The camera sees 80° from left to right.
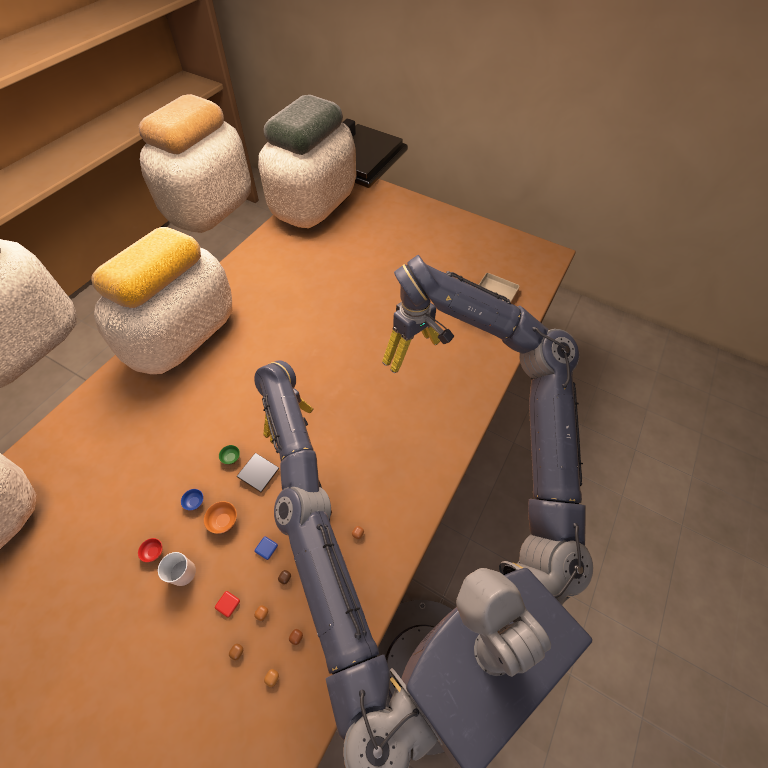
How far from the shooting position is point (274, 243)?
215.5 centimetres

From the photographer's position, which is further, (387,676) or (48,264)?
(48,264)

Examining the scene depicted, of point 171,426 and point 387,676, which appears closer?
point 387,676

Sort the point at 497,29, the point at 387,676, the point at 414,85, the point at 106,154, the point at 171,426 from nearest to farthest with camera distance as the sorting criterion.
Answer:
the point at 387,676, the point at 171,426, the point at 497,29, the point at 106,154, the point at 414,85

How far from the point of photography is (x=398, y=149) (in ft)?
8.35

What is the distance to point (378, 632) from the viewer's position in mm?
1286

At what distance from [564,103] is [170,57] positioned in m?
2.40

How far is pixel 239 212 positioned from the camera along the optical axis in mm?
3515

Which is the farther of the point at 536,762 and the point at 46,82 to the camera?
the point at 46,82

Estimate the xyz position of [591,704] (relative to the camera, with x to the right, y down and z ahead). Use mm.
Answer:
(854, 1319, 1869)

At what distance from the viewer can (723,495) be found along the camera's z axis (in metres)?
2.37

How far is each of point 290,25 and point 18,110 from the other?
62.20 inches

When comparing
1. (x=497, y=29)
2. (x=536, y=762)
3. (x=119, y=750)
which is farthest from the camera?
(x=497, y=29)

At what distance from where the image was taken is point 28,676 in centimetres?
120.8

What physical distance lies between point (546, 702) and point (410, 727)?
1488 millimetres

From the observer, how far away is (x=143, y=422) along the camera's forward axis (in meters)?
1.62

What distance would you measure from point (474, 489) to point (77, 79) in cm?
304.5

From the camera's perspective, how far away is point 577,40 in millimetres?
2121

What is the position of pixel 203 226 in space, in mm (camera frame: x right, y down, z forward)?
(-824, -719, 2074)

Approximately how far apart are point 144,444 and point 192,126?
1271 millimetres

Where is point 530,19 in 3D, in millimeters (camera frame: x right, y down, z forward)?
(694, -1727, 2152)

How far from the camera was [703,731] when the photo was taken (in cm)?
183.0

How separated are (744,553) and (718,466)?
0.46 metres
